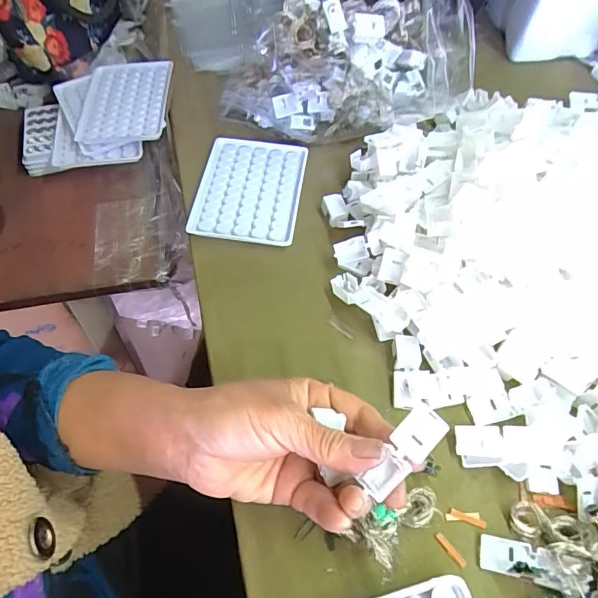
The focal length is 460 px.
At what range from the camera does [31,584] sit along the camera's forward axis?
0.249 meters

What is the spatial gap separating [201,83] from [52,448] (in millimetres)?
439

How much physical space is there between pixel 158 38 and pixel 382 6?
31.3 centimetres

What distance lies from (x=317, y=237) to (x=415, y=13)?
23.5cm

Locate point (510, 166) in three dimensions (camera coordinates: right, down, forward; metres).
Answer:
(0.158, -0.099, 0.381)

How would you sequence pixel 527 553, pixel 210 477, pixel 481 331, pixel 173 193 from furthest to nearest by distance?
pixel 173 193 → pixel 481 331 → pixel 527 553 → pixel 210 477

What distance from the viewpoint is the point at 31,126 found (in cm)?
51.6

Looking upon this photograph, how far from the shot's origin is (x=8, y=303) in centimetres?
41.1

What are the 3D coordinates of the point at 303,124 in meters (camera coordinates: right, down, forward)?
(0.002, -0.167, 0.464)

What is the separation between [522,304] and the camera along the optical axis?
35.6 centimetres

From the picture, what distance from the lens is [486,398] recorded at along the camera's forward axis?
33.8 centimetres

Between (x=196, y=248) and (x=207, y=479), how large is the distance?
213 millimetres

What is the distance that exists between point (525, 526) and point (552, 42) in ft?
1.745

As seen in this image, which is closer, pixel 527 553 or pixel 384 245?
pixel 527 553

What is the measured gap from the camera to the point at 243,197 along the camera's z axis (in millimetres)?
433

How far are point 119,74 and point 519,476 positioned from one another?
57.9cm

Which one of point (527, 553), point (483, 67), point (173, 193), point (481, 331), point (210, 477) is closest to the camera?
point (210, 477)

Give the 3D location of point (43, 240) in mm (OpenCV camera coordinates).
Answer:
(-265, -60, 460)

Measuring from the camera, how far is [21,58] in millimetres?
519

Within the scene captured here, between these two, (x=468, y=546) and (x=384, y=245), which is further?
(x=384, y=245)

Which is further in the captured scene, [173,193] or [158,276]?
[173,193]

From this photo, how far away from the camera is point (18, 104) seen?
0.572 metres

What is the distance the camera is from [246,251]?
40.7 cm
